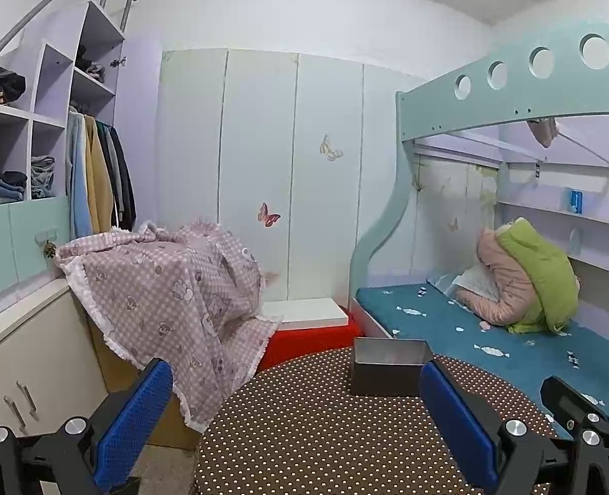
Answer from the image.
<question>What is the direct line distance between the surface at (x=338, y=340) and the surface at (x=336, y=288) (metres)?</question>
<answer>0.405 m</answer>
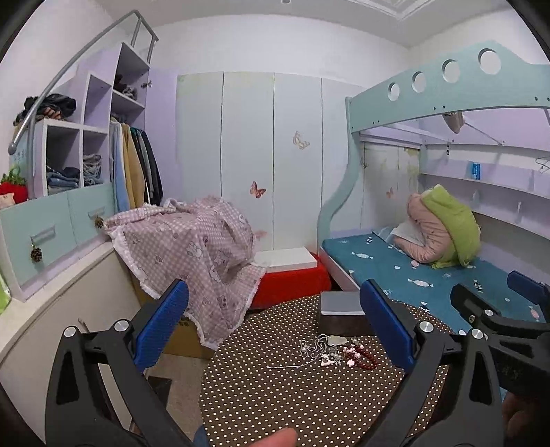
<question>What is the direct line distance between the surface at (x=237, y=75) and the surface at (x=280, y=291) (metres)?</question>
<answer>1.670 m</answer>
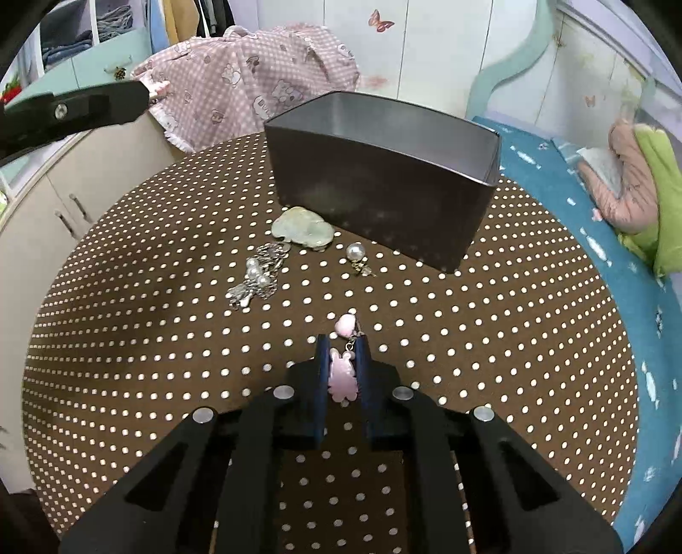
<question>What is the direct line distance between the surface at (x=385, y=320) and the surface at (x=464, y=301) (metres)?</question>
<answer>0.051 m</answer>
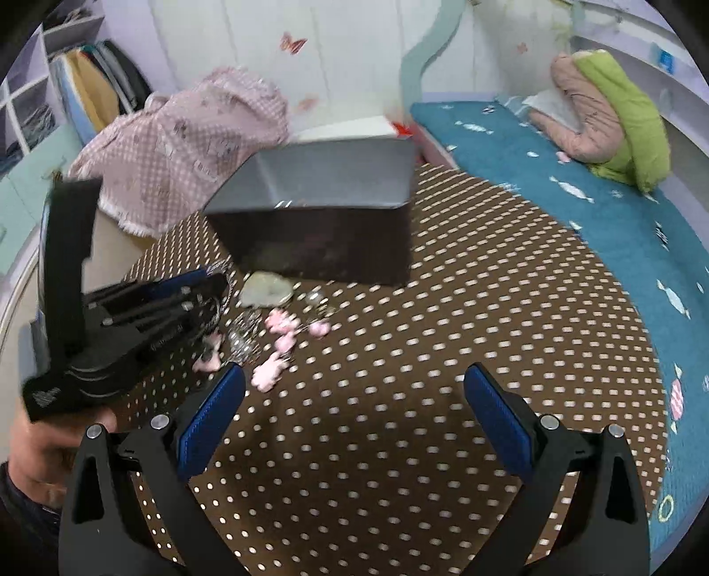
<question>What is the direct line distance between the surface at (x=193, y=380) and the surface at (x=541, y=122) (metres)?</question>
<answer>1.445 m</answer>
